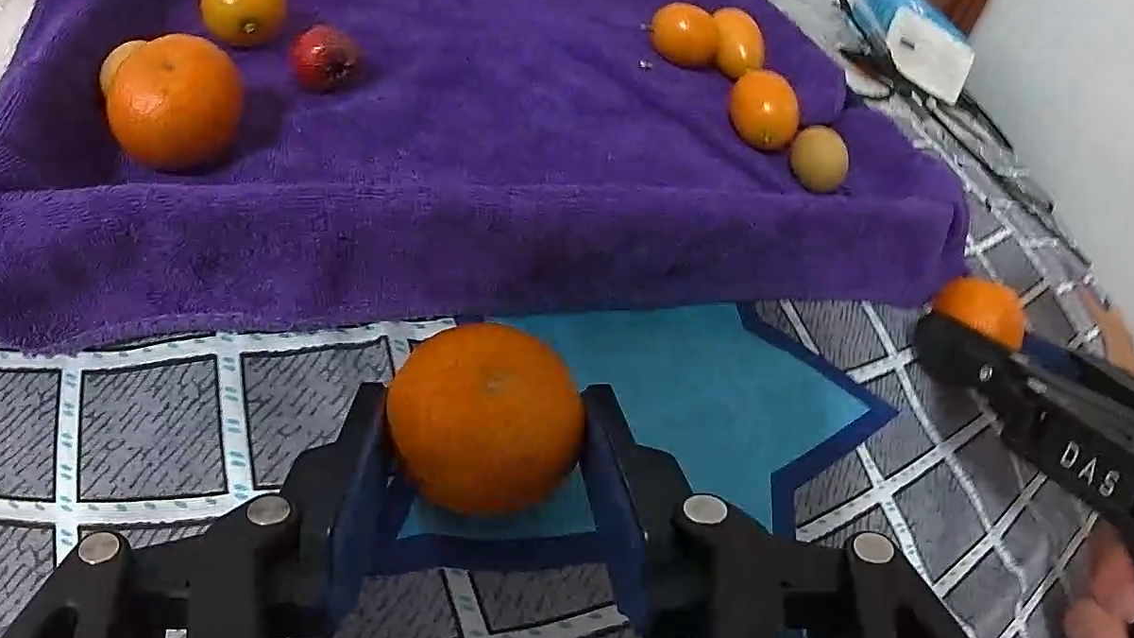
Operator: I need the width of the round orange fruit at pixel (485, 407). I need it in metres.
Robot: Approximately 0.035 m
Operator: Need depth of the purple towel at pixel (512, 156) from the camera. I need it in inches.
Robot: Approximately 7.3 in
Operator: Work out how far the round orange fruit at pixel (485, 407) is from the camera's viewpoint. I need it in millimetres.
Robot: Approximately 99 mm
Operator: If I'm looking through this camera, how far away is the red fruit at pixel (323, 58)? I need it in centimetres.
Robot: Approximately 17.8 cm
